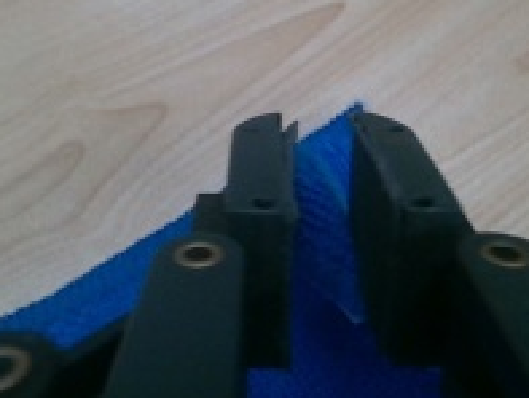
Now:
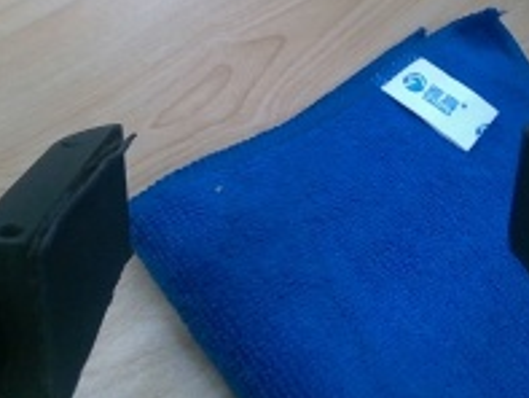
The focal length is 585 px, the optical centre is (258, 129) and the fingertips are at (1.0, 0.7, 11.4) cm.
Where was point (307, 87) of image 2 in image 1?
[183, 185]
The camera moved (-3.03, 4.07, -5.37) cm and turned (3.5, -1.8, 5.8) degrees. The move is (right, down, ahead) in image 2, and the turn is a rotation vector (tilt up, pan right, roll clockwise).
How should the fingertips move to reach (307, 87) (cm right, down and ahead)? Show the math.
Match in image 1: (183, 185)
Lens distortion: small
Without the rotation = (183, 185) rotated by (-3.5, 1.8, -5.8) degrees = (209, 227)
Shift in y = 227 - 87 = 140 px
Pixels from centre = 227 - 129 = 98 px
Depth = (focal length × move down - pixels from centre × move ahead) / shift = (585 × 4.07 - 98 × (-5.37)) / 140 = (2380.95 - (-526.26)) / 140 = 2907.21 / 140 = 20.8 cm
Right of the camera = (x - centre x) × depth / focal length = (307 - 258) × 20.8 / 585 = 1.7 cm
Down from the camera = (y - centre y) × depth / focal length = (87 - 129) × 20.8 / 585 = -1.5 cm
Offset = (right, down, depth) - fingertips = (1.7, -1.5, 20.8) - (1.0, 0.7, 11.4) = (0.7, -2.2, 9.4) cm
Between the fingers? no
